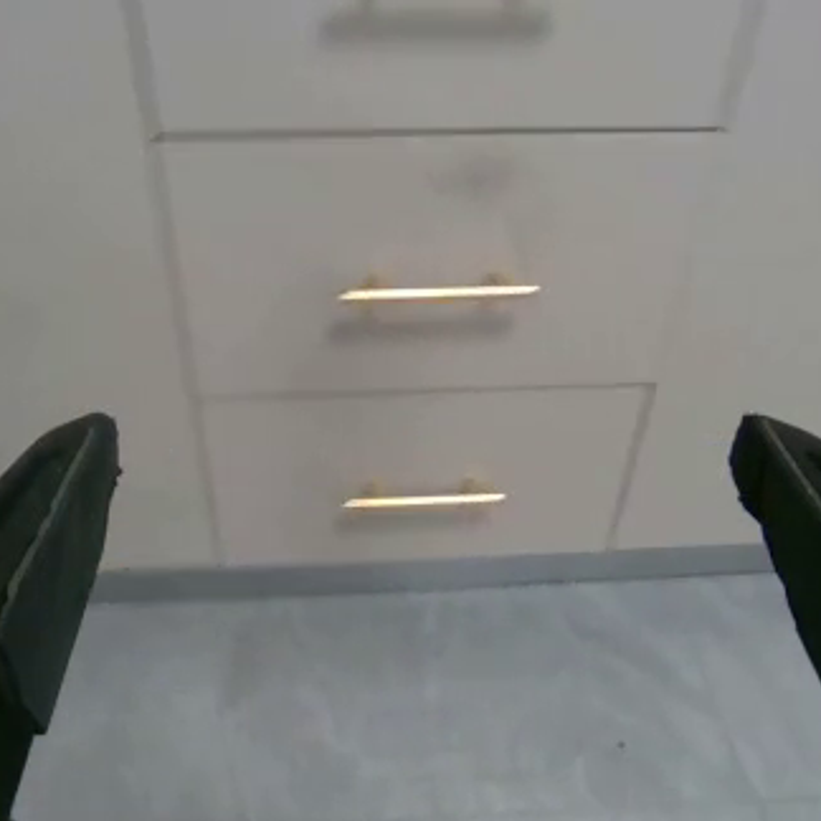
Should a planner that only sees the right half of the picture be able to grasp the drawer @ (x=556, y=214)?
yes
In a left-to-right scan of the image, is the drawer @ (x=556, y=214) met before or after the midpoint?
after
